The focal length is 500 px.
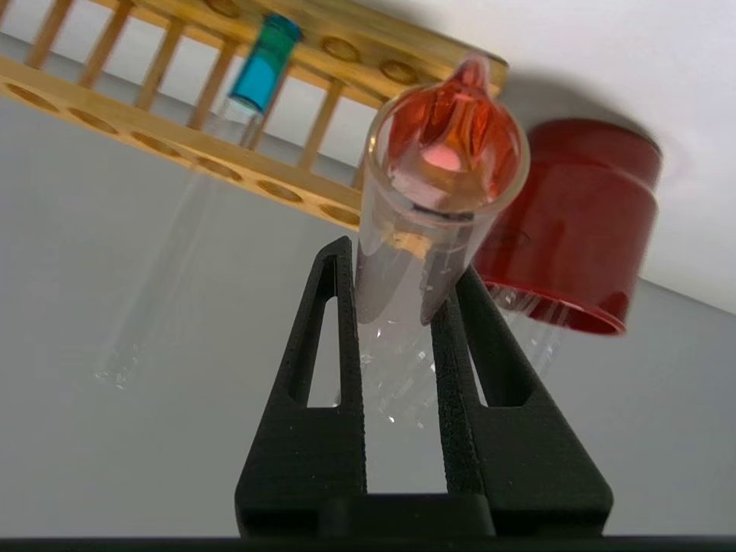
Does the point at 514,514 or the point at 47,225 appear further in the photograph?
the point at 47,225

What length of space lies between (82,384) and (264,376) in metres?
0.150

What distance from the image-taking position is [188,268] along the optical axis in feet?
1.356

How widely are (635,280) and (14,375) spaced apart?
45.0 centimetres

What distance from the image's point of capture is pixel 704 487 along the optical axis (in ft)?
1.477

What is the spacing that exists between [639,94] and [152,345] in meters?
0.378

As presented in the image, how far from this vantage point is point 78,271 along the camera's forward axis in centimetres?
40.3

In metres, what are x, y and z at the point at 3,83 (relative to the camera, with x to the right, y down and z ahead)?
(-0.158, -0.083, 0.205)

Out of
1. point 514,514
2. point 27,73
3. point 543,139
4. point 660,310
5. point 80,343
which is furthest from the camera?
point 660,310

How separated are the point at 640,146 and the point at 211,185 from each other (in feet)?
1.054

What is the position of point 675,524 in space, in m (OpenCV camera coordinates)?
(0.271, 0.219, 0.445)

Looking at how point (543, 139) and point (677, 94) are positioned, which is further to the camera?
point (543, 139)

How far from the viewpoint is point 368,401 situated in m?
0.426

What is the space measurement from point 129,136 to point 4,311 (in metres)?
0.278

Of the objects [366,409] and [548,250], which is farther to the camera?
[366,409]

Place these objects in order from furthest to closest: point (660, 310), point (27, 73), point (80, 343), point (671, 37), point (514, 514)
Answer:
point (660, 310) → point (80, 343) → point (27, 73) → point (671, 37) → point (514, 514)

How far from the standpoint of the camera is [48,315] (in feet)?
1.304

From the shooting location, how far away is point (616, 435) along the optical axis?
446mm

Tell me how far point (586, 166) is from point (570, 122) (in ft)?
0.091

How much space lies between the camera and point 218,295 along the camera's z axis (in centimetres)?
41.5

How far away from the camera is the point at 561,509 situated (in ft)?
0.218

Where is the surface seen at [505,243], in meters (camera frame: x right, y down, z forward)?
(0.065, -0.016, 0.238)

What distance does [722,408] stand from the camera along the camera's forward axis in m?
0.458
